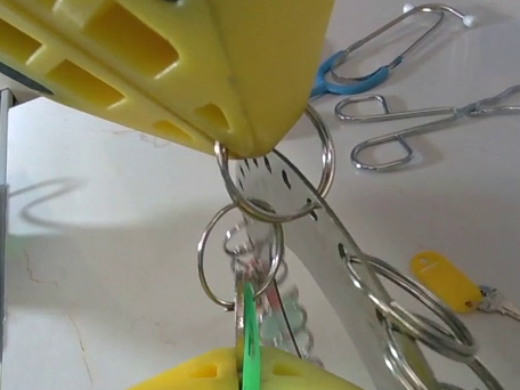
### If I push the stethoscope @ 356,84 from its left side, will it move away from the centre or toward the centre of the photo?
away from the centre

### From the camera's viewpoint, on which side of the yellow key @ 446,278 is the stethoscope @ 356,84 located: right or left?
left

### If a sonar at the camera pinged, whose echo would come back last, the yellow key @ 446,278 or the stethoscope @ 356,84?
the stethoscope

